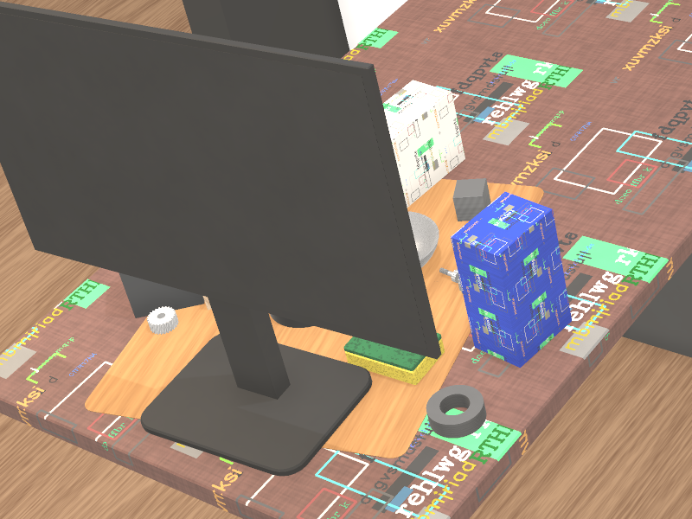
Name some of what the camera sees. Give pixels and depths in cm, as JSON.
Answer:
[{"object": "monitor", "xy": [220, 211], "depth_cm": 173.4}, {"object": "block", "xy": [470, 198], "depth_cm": 208.1}]

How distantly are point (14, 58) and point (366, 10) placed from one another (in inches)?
68.56

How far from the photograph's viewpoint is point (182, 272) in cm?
183.7

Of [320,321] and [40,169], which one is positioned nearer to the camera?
[320,321]

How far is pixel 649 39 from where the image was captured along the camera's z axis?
2336mm

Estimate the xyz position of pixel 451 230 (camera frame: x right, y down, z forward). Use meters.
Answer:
(0.125, -0.034, 2.095)

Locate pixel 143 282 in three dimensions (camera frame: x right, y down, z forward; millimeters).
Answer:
(-236, 27, 2059)

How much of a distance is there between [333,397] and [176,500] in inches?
49.04

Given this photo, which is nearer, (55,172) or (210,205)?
(210,205)

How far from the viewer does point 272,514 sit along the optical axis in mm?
1785

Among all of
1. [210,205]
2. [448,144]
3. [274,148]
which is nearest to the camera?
[274,148]

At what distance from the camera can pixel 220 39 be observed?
5.193 ft

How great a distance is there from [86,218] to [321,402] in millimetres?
318

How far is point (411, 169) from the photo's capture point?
2132 millimetres

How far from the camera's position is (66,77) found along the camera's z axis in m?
1.740

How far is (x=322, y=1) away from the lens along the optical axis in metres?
3.443

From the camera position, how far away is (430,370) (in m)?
1.905

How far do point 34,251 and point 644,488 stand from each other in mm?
1516
